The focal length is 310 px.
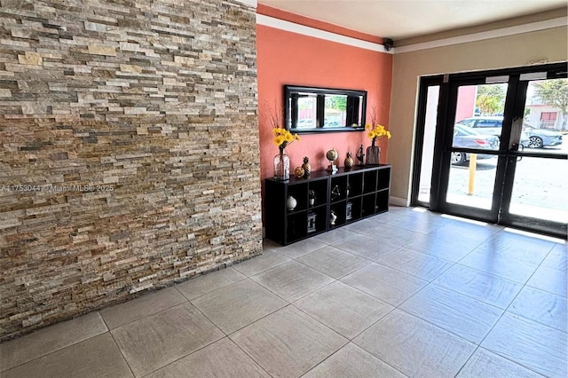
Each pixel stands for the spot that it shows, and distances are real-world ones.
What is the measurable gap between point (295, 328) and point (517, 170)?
3652 mm

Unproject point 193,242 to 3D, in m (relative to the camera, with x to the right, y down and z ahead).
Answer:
(-0.84, 0.50, 2.89)

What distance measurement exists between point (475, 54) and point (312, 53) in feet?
6.99

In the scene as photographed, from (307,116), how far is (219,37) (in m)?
1.54

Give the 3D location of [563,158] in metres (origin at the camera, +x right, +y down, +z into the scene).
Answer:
(3.29, -0.36, 3.68)

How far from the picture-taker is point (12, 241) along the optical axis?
6.75ft

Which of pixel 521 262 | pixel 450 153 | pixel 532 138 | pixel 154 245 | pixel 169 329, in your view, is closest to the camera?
pixel 169 329

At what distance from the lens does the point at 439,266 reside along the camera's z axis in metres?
3.08

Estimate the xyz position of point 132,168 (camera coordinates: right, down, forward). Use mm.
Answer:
(-1185, -163, 2449)

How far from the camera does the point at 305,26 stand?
373 centimetres

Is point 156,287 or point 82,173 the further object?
point 156,287

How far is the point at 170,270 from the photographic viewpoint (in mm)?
2781

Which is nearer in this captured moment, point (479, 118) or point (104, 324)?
point (104, 324)

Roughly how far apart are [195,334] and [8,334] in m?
1.26

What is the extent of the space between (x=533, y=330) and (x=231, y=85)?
305 centimetres

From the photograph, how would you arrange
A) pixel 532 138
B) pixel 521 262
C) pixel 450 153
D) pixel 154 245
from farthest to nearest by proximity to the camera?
pixel 450 153
pixel 532 138
pixel 521 262
pixel 154 245

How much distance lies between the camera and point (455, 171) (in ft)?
15.1

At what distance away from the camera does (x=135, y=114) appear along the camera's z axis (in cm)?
240

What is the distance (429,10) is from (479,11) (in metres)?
0.57

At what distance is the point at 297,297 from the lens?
2.58 m

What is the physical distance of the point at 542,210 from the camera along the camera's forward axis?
3928 mm

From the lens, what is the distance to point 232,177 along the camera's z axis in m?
3.08

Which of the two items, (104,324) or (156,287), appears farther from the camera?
(156,287)
